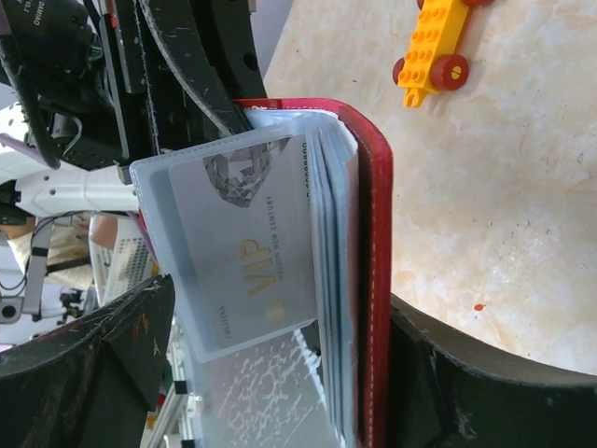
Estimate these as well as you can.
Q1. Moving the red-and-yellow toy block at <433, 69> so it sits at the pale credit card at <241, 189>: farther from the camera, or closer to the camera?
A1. closer

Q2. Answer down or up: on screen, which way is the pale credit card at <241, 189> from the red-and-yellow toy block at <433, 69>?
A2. down

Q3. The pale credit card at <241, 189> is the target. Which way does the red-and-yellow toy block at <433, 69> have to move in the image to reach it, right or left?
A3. left

